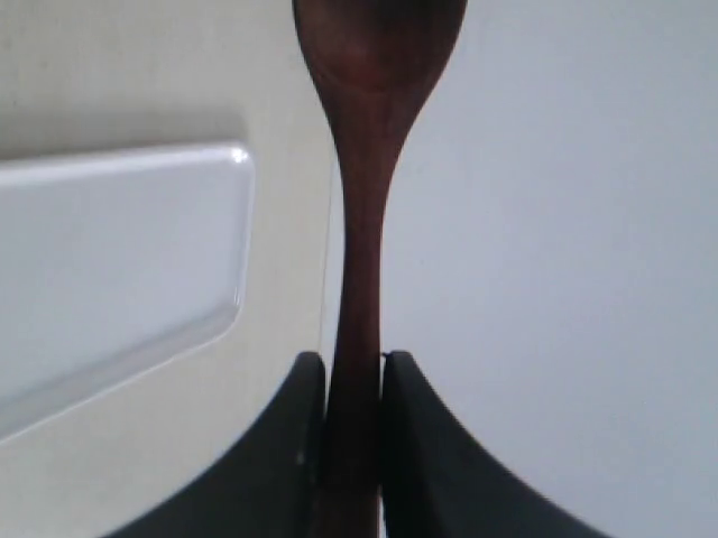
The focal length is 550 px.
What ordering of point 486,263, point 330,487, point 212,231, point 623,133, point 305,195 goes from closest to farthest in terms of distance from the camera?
point 330,487, point 623,133, point 212,231, point 486,263, point 305,195

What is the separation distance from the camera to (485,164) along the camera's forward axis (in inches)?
20.14

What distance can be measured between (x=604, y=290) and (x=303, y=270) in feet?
1.04

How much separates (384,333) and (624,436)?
0.26 meters

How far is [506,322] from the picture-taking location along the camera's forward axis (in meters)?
0.55

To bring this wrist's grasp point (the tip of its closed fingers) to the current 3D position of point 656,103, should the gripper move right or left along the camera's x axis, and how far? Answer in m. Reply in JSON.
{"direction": "right", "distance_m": 0.226}

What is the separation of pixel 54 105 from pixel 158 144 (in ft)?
0.27

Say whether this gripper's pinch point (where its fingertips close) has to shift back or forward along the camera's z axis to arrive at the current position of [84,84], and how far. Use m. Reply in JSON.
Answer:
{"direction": "forward", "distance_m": 0.230}

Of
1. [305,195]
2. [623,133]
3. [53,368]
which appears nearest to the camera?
[53,368]

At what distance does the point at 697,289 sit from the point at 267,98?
0.39m

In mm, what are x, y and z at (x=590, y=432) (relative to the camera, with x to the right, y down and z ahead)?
(223, 177, 530)

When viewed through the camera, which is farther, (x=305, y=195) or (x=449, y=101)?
(x=305, y=195)

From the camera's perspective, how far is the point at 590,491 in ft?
1.80

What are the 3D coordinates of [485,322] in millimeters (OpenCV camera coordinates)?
(131, 78, 563)

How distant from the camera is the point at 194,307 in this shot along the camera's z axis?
1.634ft

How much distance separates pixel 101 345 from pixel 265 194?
0.20 m

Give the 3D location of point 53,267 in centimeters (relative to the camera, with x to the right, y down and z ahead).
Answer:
(-20.1, 1.4, 37.0)

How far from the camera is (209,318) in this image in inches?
20.46

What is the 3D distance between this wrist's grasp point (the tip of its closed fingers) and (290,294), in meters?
0.51

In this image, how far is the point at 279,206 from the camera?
55.9 centimetres

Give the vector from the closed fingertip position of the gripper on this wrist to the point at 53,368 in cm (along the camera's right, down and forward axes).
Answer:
(-21.4, 5.5, 27.5)

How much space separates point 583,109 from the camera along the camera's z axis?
1.476ft

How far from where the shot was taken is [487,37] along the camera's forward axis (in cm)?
47.8

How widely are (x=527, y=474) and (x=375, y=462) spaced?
1.834 ft

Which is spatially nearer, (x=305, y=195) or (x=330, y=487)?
(x=330, y=487)

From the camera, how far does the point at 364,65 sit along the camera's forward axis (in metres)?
0.11
